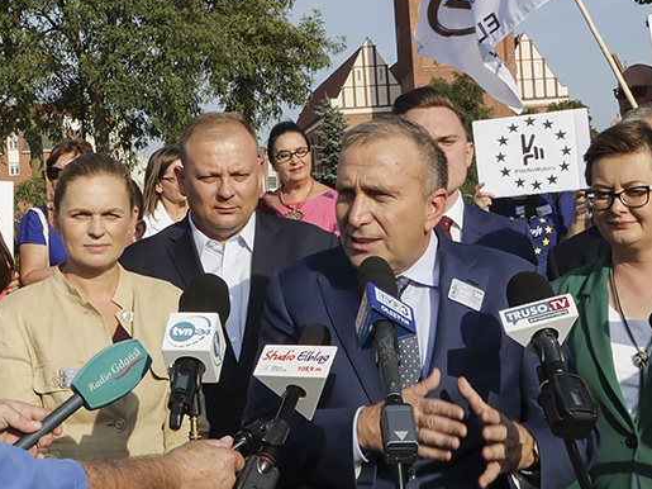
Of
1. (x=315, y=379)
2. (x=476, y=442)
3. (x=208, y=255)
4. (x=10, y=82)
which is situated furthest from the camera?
(x=10, y=82)

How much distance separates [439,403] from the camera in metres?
2.90

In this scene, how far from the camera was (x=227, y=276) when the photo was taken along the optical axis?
5.10m

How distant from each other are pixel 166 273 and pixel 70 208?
0.74 metres

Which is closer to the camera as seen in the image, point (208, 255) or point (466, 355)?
point (466, 355)

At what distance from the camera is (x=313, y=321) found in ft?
11.5

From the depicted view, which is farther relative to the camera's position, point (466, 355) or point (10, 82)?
point (10, 82)

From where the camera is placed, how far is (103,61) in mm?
22449

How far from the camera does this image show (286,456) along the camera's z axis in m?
3.34

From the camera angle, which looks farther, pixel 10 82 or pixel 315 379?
pixel 10 82

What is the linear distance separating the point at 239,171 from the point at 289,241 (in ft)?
1.32

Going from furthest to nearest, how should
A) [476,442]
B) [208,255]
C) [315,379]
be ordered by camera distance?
[208,255] → [476,442] → [315,379]

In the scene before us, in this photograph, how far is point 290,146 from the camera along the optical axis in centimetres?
767

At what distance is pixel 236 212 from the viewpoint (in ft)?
16.5

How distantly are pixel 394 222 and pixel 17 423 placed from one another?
53.0 inches

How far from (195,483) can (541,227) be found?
5.51m

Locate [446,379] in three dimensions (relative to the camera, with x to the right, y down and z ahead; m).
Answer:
(0.36, 0.41, 3.37)

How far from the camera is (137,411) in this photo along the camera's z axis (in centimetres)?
401

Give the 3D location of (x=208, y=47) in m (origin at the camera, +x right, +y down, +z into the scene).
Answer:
(-2.49, -4.17, 22.96)

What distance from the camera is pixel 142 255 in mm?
5138

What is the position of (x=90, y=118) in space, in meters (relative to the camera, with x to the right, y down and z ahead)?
(-5.09, -2.72, 23.36)

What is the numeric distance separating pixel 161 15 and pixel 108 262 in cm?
1886

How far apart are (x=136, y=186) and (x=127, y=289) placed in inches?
39.0
